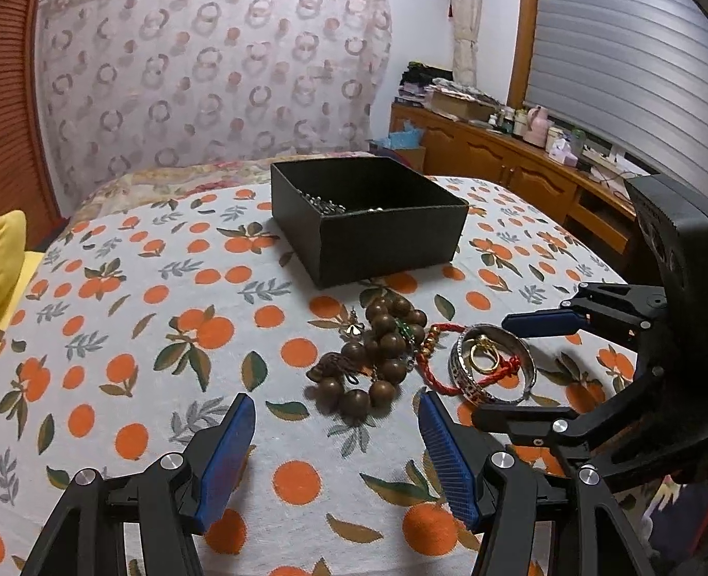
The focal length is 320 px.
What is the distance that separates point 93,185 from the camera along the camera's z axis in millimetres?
1467

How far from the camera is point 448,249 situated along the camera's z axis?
26.0 centimetres

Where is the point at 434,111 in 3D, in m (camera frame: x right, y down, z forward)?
(0.526, -1.149, 1.782)

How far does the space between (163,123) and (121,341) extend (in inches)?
78.67

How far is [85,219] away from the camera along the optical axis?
758mm

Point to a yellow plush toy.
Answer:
(3, 297)

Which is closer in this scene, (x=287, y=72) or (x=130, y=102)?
(x=130, y=102)

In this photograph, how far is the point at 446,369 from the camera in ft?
0.596

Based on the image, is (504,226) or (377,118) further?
(377,118)

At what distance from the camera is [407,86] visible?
1.968 m

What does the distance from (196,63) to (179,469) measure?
7.005 feet

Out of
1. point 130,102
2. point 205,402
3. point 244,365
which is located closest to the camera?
point 205,402

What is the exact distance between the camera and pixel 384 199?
0.339m

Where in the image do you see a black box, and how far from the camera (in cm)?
(380, 240), 22.0 cm

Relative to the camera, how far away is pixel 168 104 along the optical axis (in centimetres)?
145.8

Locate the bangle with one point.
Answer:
[465, 385]

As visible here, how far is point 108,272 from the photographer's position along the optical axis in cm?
21.6

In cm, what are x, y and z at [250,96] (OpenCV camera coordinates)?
(-63.4, -124.1, 168.3)

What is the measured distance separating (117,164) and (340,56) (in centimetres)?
160.2

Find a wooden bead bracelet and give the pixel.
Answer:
(385,349)

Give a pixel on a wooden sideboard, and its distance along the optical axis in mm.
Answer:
(519, 158), 1329 mm

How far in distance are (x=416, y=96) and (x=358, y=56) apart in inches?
19.39
